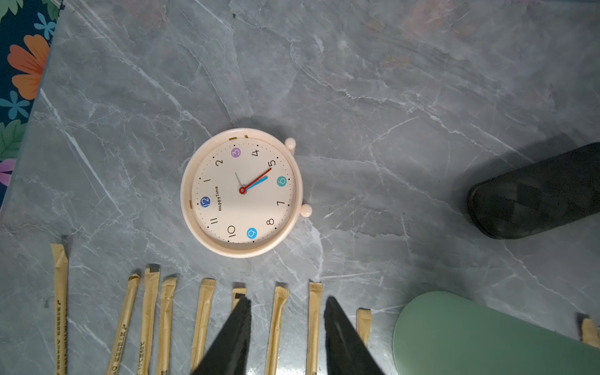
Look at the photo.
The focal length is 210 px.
### What advance is still needed to bring the fingertips level with the black case seen at (x=505, y=211)? A rough figure will do.
Around 110 mm to go.

### Estimate how far the black case seen at (x=505, y=211) sits to the left or right of the gripper tips. A rough figure will do.
Should be 210 mm to the right.

### What direction, left or right, puts the gripper in line with the clock seen at (x=242, y=206)?
Left!

### How far forward is the clock seen at (x=242, y=206), measured from the fingertips along where the gripper points? A rough figure will do.
About 122 mm, forward only.

